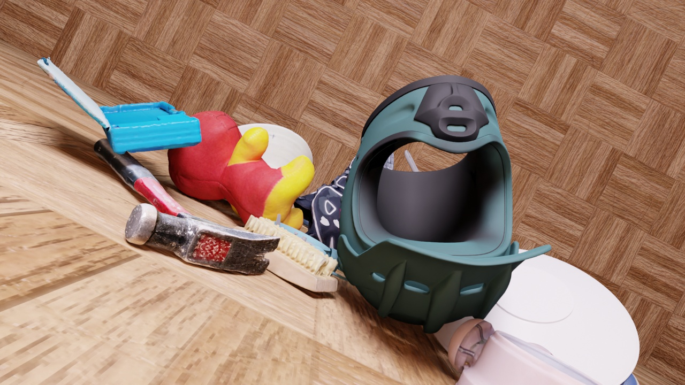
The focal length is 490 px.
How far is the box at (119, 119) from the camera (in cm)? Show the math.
Endpoints: (38, 66), (199, 126)
True size ≈ 20.6 cm
Size in the image = √((199 − 38)² + (126 − 66)²) = 172 px
Distance = focal length × true size / size in the image = 490 × 20.6 / 172 = 58.7 cm
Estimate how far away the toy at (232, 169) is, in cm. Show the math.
Endpoints: (167, 151), (302, 216)
True size ≈ 19.7 cm
Size in the image = √((302 − 167)² + (216 − 151)²) = 150 px
Distance = focal length × true size / size in the image = 490 × 19.7 / 150 = 64.4 cm
